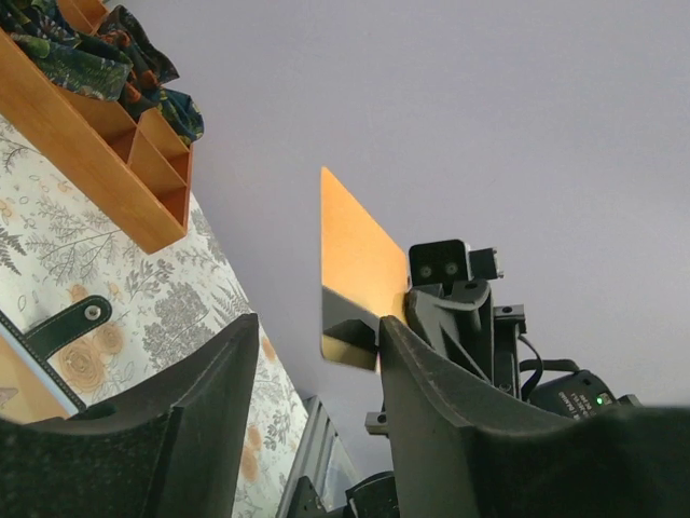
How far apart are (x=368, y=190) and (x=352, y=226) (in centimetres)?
58.1

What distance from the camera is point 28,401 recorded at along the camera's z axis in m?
0.249

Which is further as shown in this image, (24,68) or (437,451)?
(24,68)

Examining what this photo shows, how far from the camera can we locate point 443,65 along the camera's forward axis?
2.240 feet

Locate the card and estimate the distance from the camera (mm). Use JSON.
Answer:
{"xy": [357, 258], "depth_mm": 143}

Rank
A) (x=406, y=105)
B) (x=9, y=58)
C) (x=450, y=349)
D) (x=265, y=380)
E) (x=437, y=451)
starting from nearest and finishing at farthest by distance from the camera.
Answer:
(x=437, y=451) → (x=450, y=349) → (x=9, y=58) → (x=265, y=380) → (x=406, y=105)

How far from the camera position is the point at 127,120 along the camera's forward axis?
46.1 cm

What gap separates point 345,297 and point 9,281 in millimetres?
270

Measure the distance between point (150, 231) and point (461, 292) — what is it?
32.0 centimetres

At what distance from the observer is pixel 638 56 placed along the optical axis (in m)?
0.661

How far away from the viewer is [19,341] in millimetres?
267

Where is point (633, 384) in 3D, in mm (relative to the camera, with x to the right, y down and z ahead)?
(453, 198, 740)

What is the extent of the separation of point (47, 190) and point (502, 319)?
0.361 metres

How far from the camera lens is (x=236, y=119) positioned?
2.325ft

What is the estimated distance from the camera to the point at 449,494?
0.231 ft

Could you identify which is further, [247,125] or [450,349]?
[247,125]

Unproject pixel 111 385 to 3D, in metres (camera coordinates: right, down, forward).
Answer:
(-0.174, 0.094, 0.335)

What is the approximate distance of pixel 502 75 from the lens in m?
0.680
